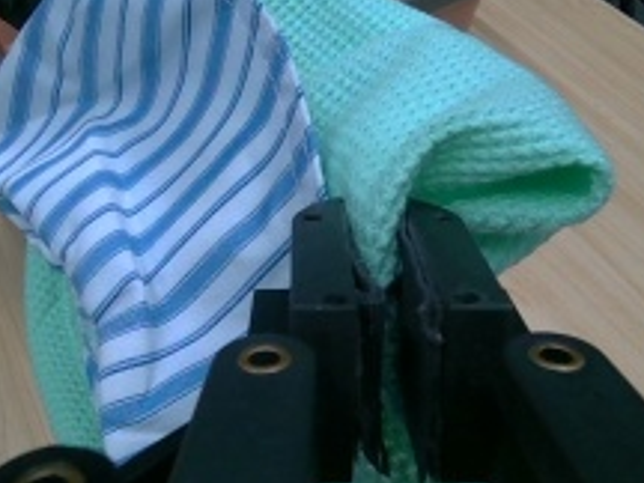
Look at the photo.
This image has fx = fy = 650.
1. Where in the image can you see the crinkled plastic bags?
not in view
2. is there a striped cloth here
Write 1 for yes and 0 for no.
1
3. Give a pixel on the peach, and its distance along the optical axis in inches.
not in this picture
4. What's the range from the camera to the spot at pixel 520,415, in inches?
2.5
